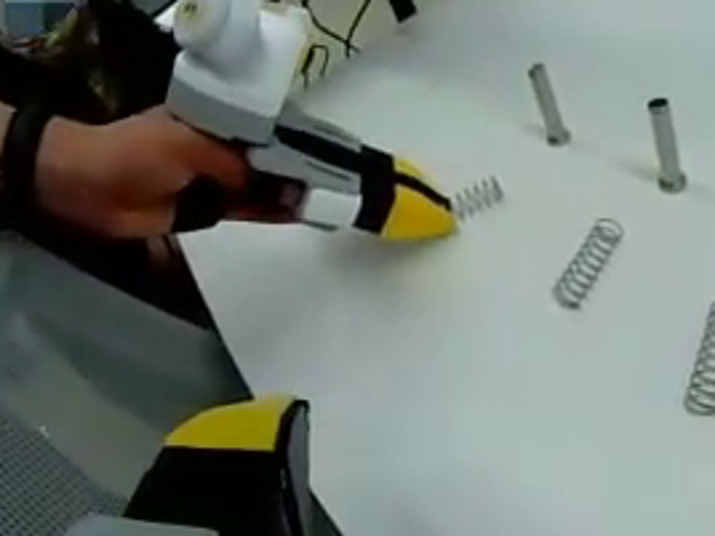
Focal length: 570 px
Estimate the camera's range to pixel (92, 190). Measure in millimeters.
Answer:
287
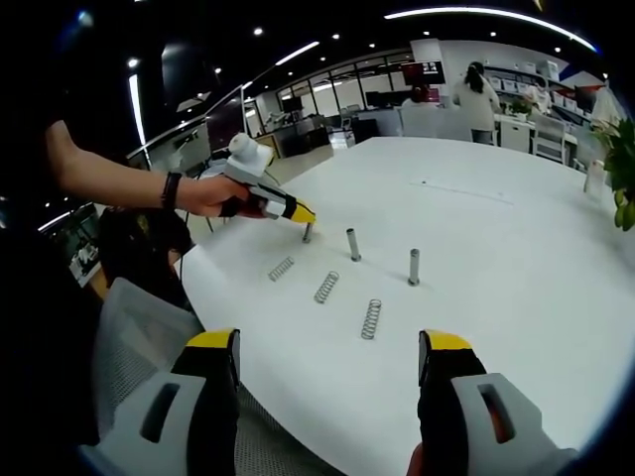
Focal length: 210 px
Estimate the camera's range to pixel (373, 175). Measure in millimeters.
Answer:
628
